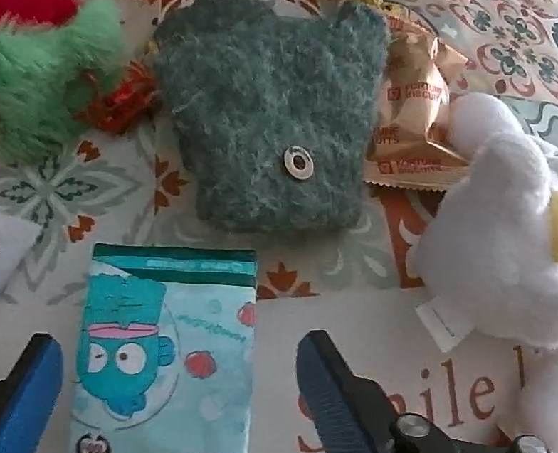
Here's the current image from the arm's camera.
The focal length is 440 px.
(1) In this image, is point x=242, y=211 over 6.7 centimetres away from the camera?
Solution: yes
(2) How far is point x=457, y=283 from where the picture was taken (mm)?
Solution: About 129 millimetres.
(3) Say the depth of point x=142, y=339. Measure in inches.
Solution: It's 4.6 inches away.
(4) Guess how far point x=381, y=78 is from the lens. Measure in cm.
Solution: Around 16.3 centimetres.
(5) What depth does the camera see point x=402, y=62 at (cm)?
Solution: Looks like 17.2 centimetres.
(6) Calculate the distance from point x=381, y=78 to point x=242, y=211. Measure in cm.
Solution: Close to 8.4 centimetres.
